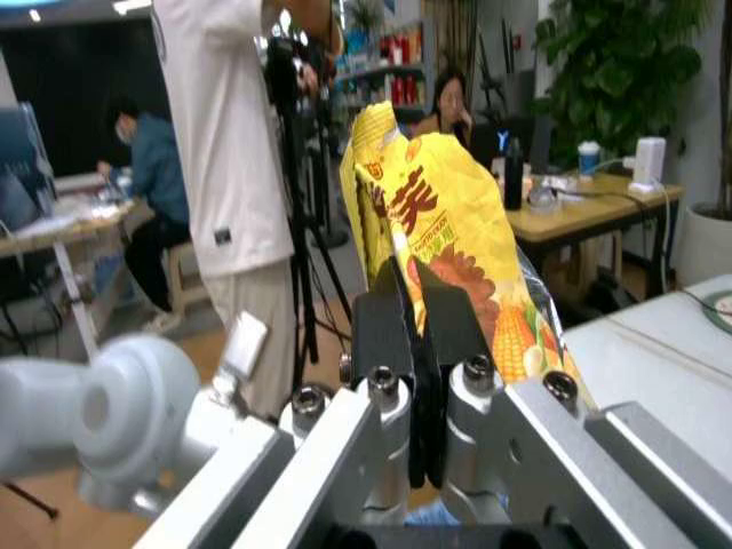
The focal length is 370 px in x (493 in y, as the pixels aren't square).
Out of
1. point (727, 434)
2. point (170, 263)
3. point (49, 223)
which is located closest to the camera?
point (727, 434)

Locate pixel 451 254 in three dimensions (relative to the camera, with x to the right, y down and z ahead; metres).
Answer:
(0.032, -0.006, 0.135)

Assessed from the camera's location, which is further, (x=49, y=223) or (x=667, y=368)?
(x=49, y=223)

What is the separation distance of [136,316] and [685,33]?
387.6cm

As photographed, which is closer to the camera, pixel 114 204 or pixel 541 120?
pixel 541 120

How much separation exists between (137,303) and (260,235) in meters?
2.508

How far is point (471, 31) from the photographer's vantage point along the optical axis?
11.463 ft

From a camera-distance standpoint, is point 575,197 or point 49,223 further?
point 49,223

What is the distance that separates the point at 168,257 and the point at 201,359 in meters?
0.785

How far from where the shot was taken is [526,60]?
3.089 meters

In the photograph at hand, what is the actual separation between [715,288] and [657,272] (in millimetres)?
890

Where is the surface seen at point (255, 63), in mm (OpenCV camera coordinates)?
(-272, -408, 937)

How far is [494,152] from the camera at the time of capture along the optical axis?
1643 mm

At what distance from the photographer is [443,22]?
358.2 cm

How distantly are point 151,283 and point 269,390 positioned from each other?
199.5 centimetres

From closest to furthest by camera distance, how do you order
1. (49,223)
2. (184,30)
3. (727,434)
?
(727,434)
(184,30)
(49,223)

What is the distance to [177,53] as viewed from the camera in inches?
34.03

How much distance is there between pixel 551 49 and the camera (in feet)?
8.161

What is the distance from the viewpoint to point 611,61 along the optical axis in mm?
2161

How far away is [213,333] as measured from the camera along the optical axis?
2564mm

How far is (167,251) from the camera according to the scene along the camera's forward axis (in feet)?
8.969

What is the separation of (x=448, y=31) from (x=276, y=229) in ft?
10.606

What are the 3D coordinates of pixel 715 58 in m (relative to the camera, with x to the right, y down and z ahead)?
(2.086, -0.965, 2.164)
